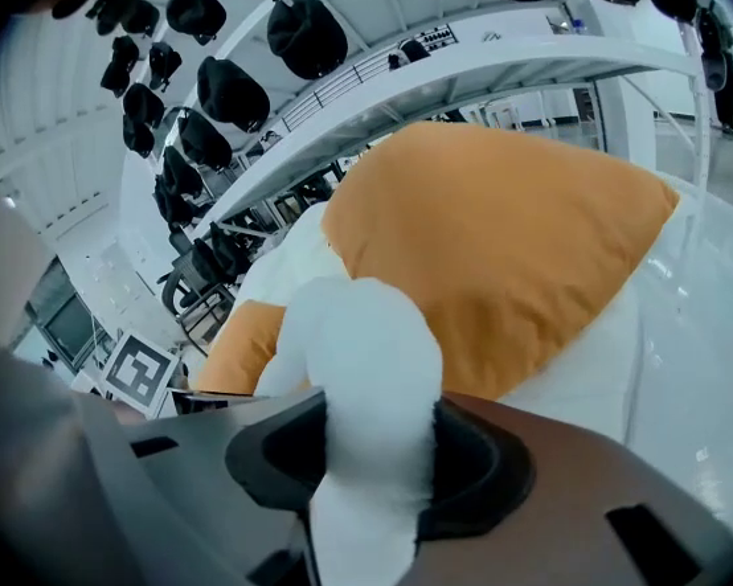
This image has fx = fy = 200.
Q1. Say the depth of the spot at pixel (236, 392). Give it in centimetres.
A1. It's about 32.4 centimetres away.

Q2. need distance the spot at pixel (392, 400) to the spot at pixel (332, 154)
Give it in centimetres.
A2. 115.4 centimetres or so.

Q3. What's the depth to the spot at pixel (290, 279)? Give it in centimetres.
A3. About 56.3 centimetres.

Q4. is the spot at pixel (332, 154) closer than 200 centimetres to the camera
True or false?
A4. True.

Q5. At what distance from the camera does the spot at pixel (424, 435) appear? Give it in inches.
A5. 2.9 inches, roughly.

